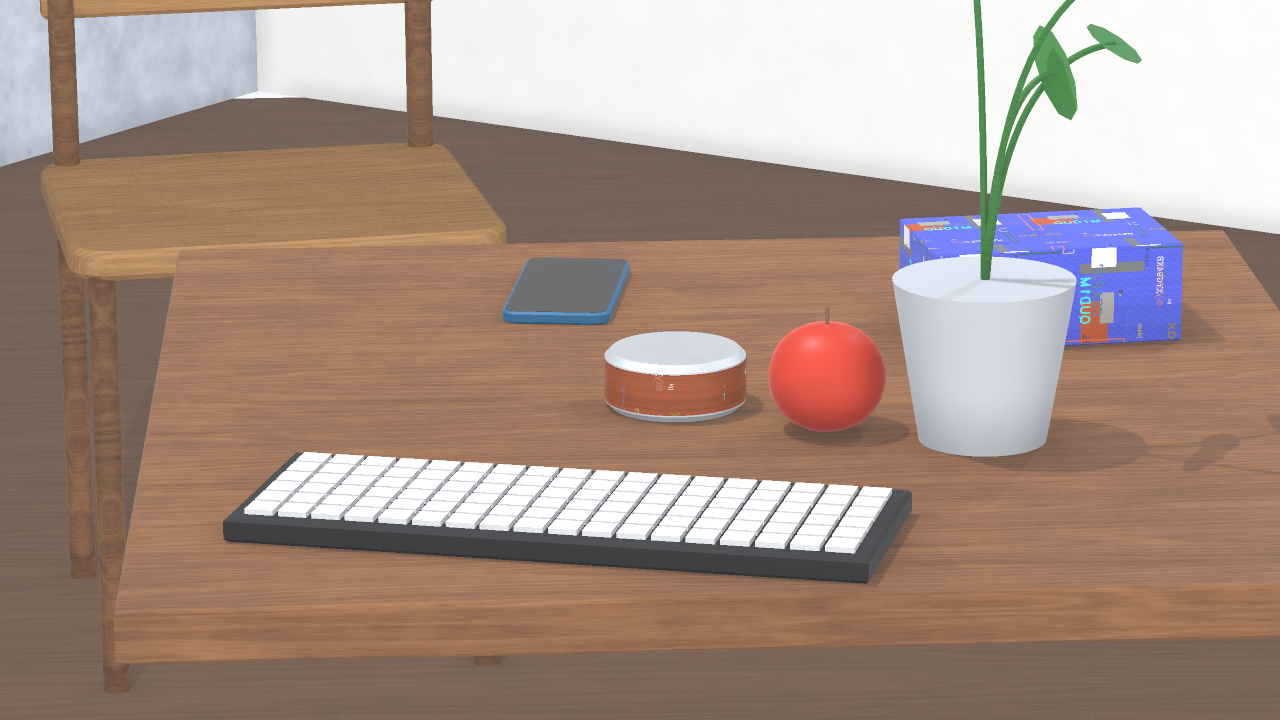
From the viewpoint of this photo, the spot at x=982, y=106 is 2.72 m away.
The vector from the keyboard located at x=574, y=517 to the phone located at x=566, y=291 has a length of 0.52 m.
Of the keyboard located at x=574, y=517 and the phone located at x=566, y=291, the one sitting further away is the phone.
The real-world distance between the spot at x=982, y=106 and the can located at x=675, y=376 is approximately 0.25 m.
The depth of the spot at x=710, y=366 is 2.81 m.
distance from the spot at x=506, y=467 to the spot at x=1236, y=419 is roughly 0.45 m
